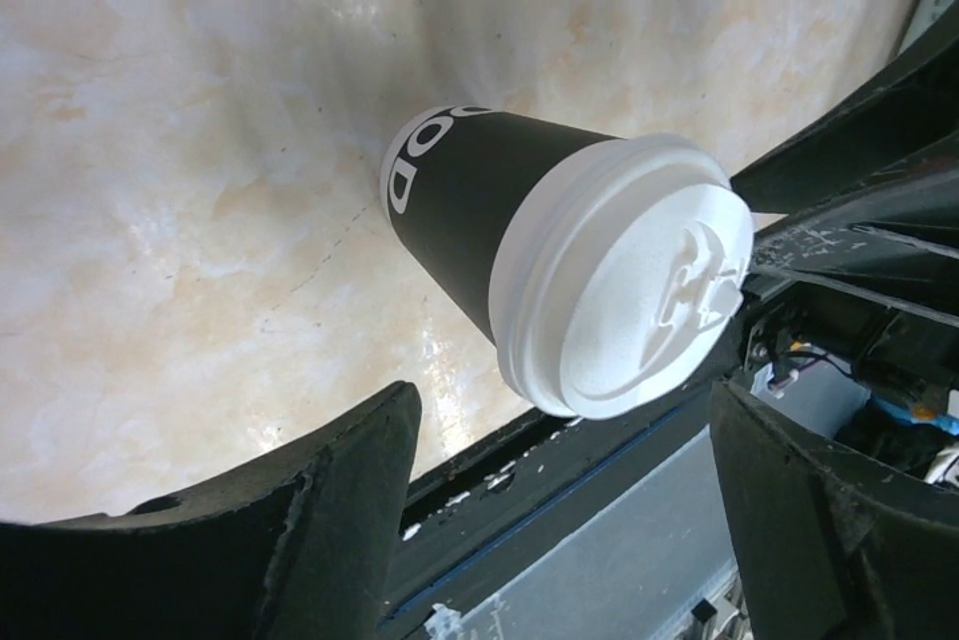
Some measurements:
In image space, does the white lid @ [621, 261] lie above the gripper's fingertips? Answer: yes
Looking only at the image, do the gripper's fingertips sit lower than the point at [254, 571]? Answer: no
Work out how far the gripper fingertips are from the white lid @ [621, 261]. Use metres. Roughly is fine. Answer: 0.04
